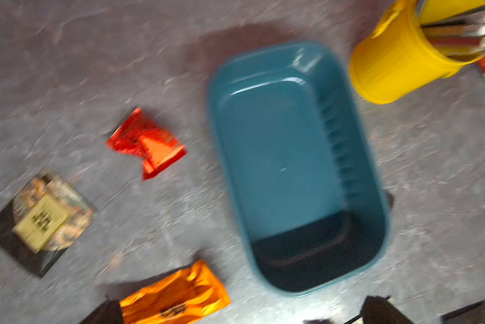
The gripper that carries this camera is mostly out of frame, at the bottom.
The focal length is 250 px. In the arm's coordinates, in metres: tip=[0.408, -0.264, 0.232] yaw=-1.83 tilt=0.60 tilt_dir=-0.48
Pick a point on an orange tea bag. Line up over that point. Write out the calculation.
Orange tea bag: pixel (190, 294)
Spot straight below the gripper: (215, 233)
Error right in the picture ≈ -0.029 m
Error up in the picture ≈ -0.061 m
Picture right, in the arm's axes = (cos(yaw), sin(yaw)) = (cos(-1.83), sin(-1.83)) = (-0.256, -0.967)
Picture up, in the arm's axes = (-sin(yaw), cos(yaw)) = (0.967, -0.256)
Move = error right × picture right + error up × picture up = -0.029 × (-0.256, -0.967) + (-0.061) × (0.967, -0.256) = (-0.052, 0.044) m
New position = tip + move = (0.408, -0.264) + (-0.052, 0.044) = (0.356, -0.220) m
Length of the move = √((-0.052)² + 0.044²) = 0.068 m
Lined up already (within 0.02 m)? 0.068 ≥ 0.02, so no
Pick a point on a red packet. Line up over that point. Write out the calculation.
Red packet: pixel (147, 141)
Spot straight below the gripper: (215, 233)
Error right in the picture ≈ -0.075 m
Error up in the picture ≈ 0.095 m
Picture right, in the arm's axes = (cos(yaw), sin(yaw)) = (cos(-1.83), sin(-1.83)) = (-0.256, -0.967)
Picture up, in the arm's axes = (-sin(yaw), cos(yaw)) = (0.967, -0.256)
Move = error right × picture right + error up × picture up = -0.075 × (-0.256, -0.967) + 0.095 × (0.967, -0.256) = (0.111, 0.048) m
New position = tip + move = (0.408, -0.264) + (0.111, 0.048) = (0.519, -0.216) m
Length of the move = √(0.111² + 0.048²) = 0.121 m
Lined up already (within 0.02 m)? 0.121 ≥ 0.02, so no
